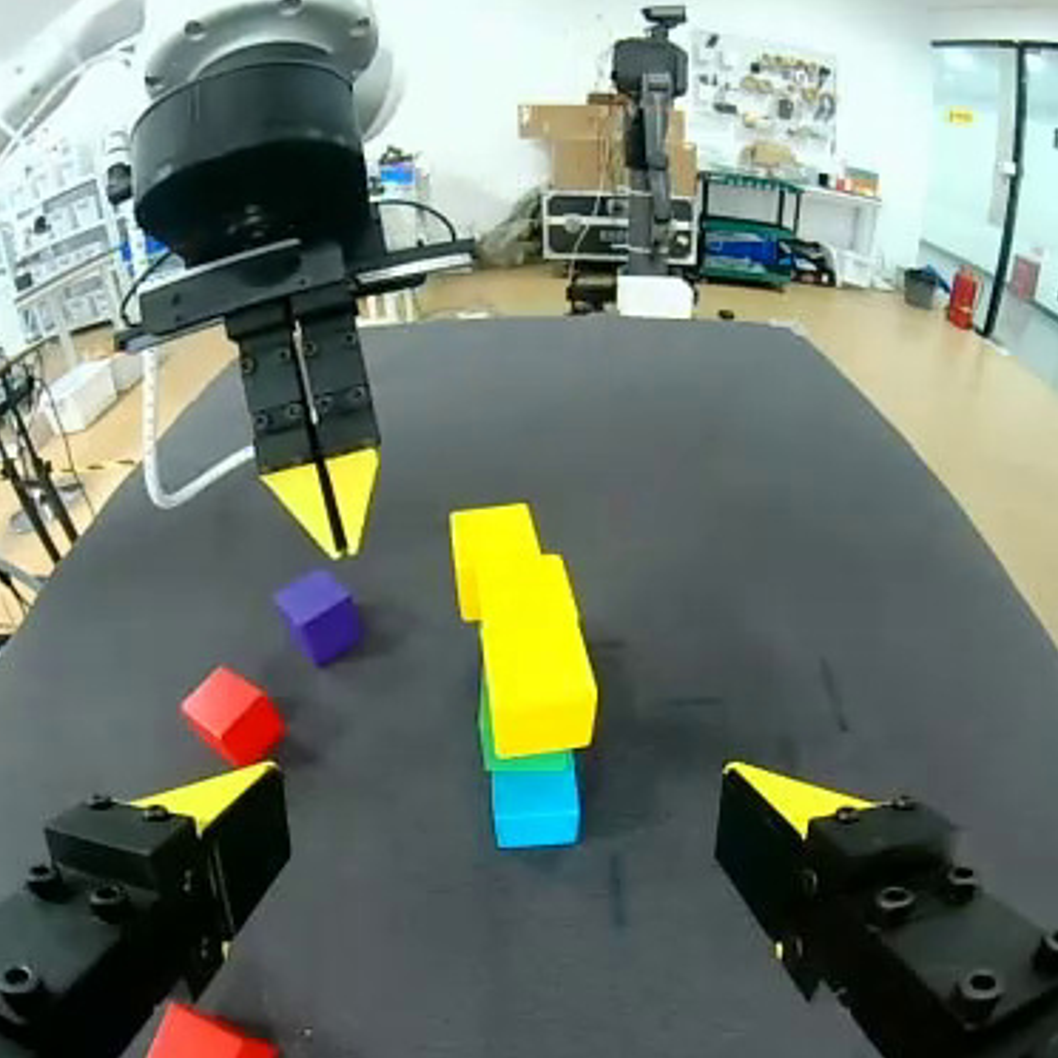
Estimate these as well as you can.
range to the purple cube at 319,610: 274 mm
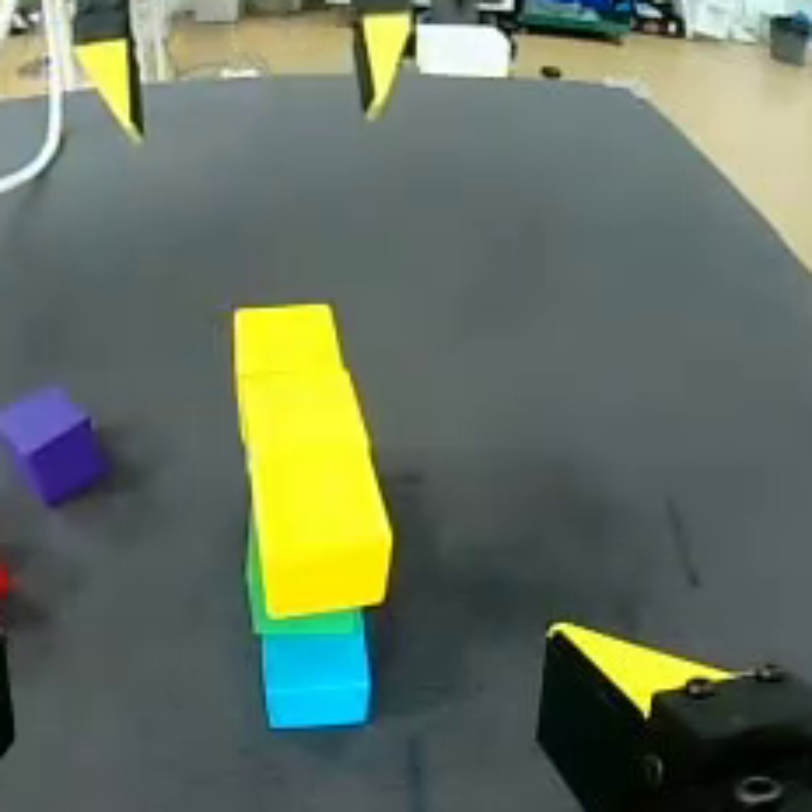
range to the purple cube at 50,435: 274 mm
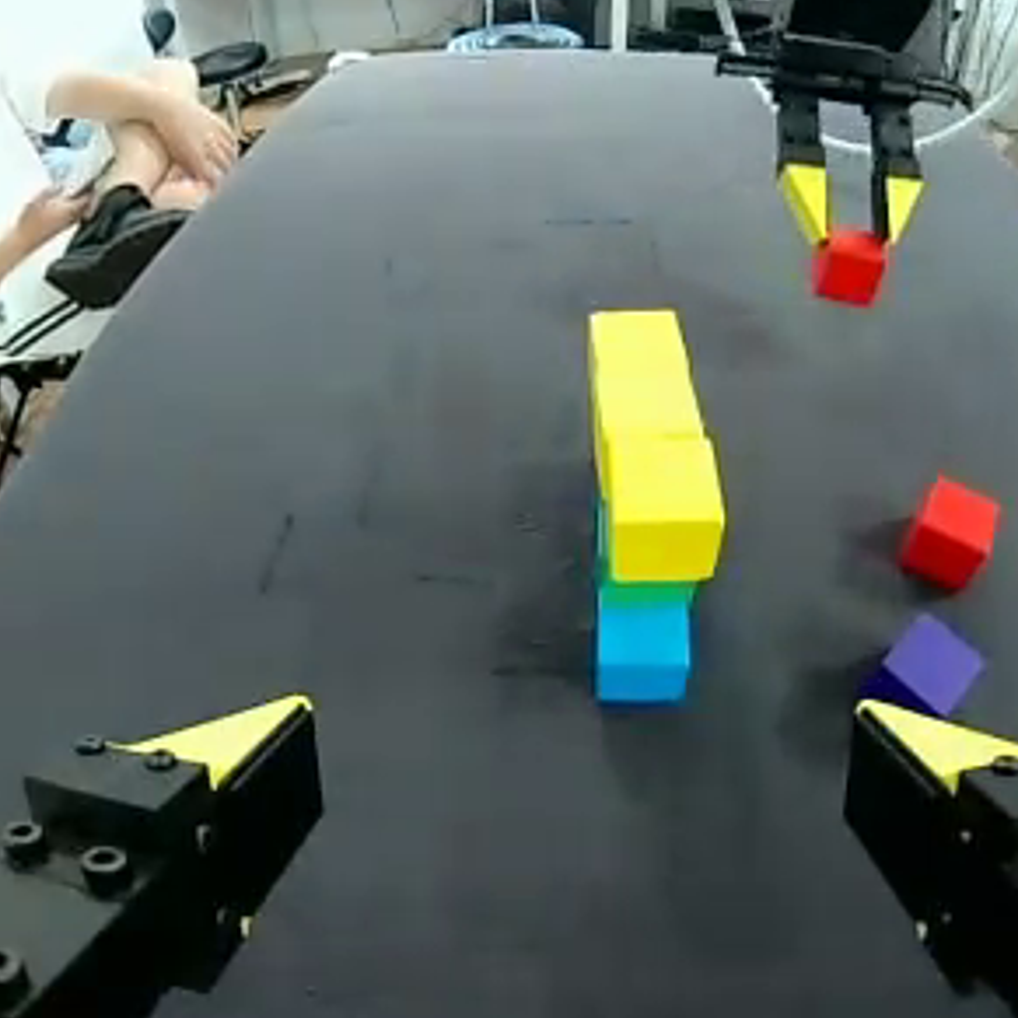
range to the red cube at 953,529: 264 mm
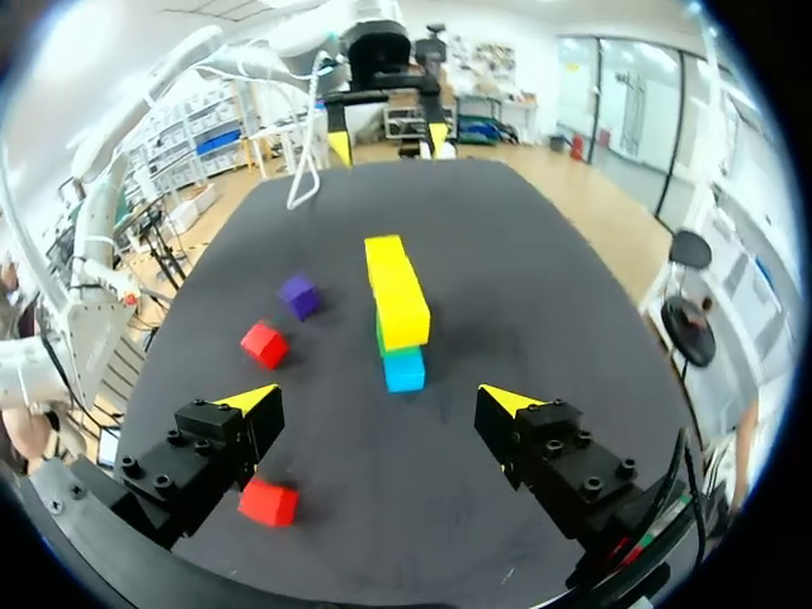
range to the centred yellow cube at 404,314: 166 mm
